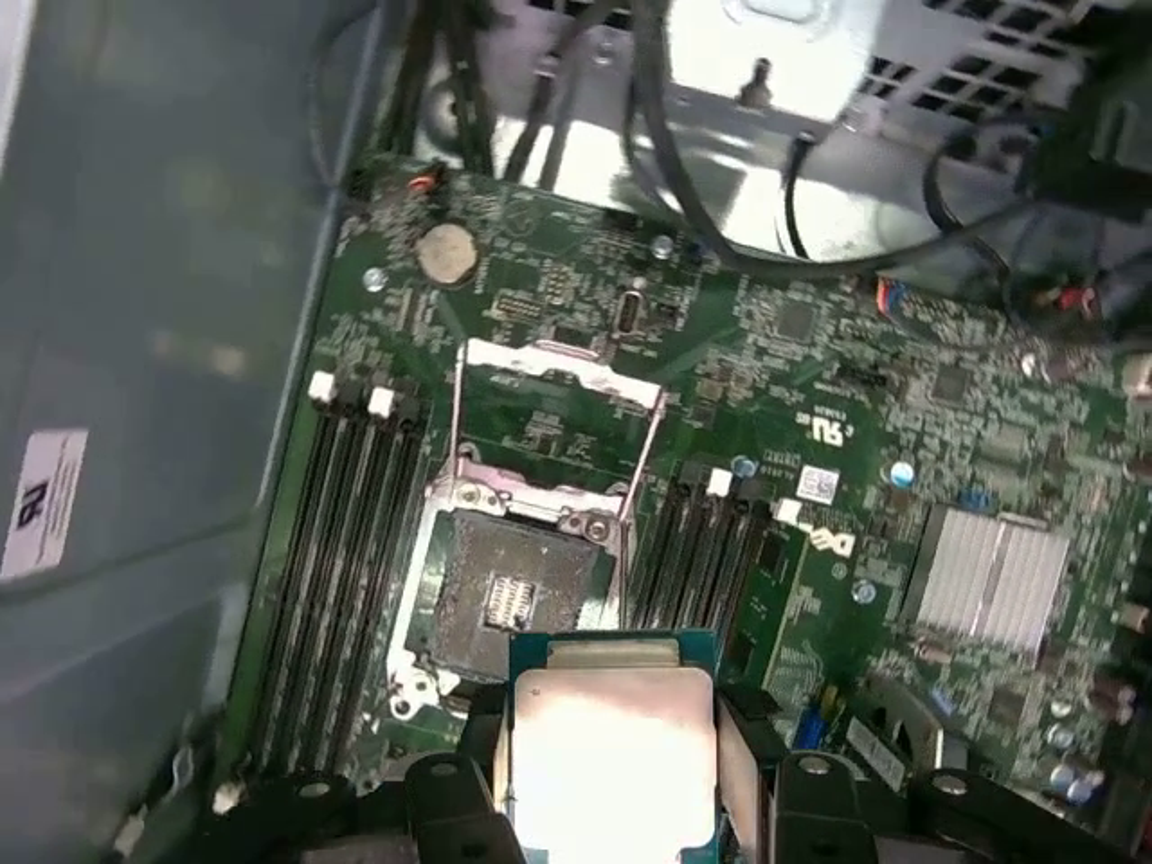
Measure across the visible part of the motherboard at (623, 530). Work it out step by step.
Real size ≈ 30.3 cm
Edges: (284, 457), (1115, 636)
Apparent size = sqrt((1115 - 284)^2 + (636 - 457)^2) = 850 px
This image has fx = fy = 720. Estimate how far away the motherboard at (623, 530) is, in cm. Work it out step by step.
Distance from the camera = focal length * real size / apparent size = 720 * 30.3 / 850 = 25.7 cm
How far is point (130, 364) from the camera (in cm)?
16.0
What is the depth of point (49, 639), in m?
0.16
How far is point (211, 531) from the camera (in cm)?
21.9
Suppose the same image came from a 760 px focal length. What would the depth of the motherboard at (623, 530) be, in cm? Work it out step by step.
Distance from the camera = focal length * real size / apparent size = 760 * 30.3 / 850 = 27.1 cm
